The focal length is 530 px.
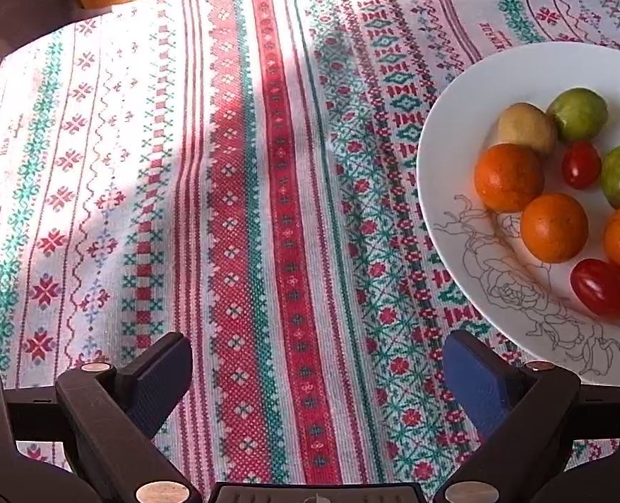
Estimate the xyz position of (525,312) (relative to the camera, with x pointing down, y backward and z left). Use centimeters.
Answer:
(2.5, -19.7, -8.5)

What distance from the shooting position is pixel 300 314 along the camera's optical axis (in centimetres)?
22.3

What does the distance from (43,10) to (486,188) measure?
0.485 m

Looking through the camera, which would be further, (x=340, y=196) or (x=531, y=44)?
(x=531, y=44)

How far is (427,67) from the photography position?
27.6 centimetres

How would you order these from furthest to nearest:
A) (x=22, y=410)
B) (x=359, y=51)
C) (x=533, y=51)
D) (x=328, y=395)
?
(x=359, y=51) → (x=533, y=51) → (x=328, y=395) → (x=22, y=410)

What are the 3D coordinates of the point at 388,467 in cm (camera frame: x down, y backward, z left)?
(8.3, -18.8, -2.9)

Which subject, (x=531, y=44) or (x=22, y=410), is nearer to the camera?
(x=22, y=410)

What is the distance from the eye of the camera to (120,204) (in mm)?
262

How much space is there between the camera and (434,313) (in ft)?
0.709

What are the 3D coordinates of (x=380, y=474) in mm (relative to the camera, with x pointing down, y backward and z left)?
(85, -186, -26)

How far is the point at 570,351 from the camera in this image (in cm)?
18.6

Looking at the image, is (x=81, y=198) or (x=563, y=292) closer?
(x=563, y=292)

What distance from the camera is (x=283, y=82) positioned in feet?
0.951

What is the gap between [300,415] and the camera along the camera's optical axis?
202mm

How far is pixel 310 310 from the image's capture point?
0.734ft

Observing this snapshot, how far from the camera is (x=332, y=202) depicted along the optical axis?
9.61 inches

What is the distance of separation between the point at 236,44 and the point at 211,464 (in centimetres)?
24.4

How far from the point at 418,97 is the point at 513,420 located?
0.220m

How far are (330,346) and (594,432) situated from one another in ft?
0.447

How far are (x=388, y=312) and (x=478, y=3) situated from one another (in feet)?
0.725

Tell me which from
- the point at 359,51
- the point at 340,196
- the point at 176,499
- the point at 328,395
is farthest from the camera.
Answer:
the point at 359,51

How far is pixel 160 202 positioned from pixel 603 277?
0.671ft
